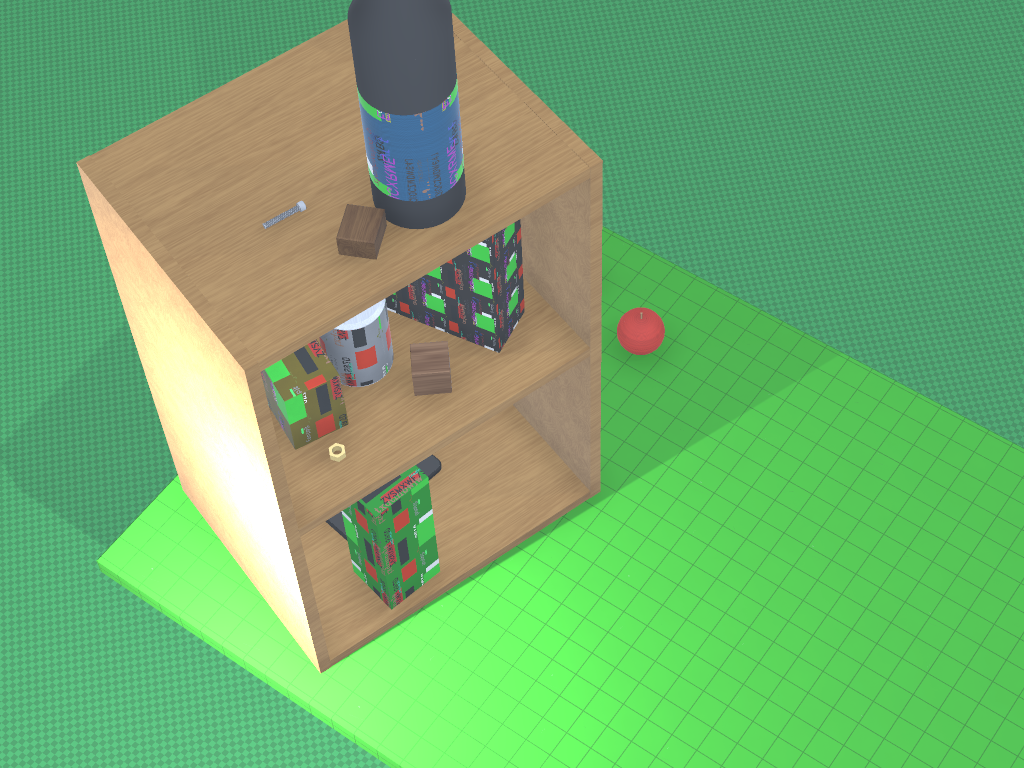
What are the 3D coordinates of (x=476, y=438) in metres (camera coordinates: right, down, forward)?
(-0.043, 0.066, 2.386)

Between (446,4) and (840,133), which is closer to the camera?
(446,4)

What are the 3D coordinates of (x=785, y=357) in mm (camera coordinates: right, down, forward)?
(341, -33, 2457)

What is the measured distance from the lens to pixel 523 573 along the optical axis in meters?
2.29

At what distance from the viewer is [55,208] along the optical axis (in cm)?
357.0

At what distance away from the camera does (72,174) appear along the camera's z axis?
11.860 feet

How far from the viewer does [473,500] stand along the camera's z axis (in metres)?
2.34

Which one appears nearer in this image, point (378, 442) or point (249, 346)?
point (249, 346)

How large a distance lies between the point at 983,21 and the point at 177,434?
2.15 metres

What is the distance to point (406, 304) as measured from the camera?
2108mm

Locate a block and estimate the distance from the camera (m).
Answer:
[361, 231], 1.789 m

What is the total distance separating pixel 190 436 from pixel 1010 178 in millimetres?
1919

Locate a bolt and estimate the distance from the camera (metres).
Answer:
(283, 215), 1.828 metres

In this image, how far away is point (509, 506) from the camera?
7.644 ft

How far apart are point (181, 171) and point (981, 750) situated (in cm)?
106.1

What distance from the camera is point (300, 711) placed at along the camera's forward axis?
117.61 inches

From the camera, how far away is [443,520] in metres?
2.32

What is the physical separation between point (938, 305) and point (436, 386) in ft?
5.11

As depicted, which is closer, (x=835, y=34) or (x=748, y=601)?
(x=748, y=601)
